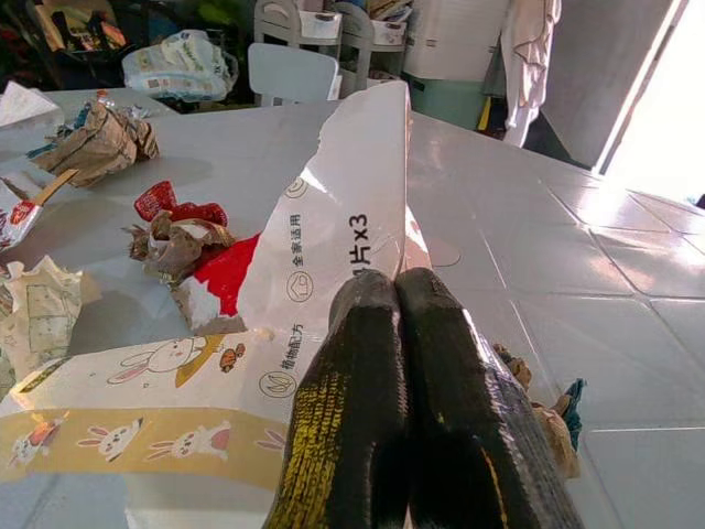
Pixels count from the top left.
What's the camera depth reading for the white rabbit-printed carton seen at x=332, y=211? Round it. about 13 cm
What's the camera depth reading for point x=390, y=133? Round it. about 13 cm
What's the camera depth reading for point x=631, y=508? Round it. about 20 cm
What's the camera depth reading for point x=465, y=277? Round it. about 35 cm
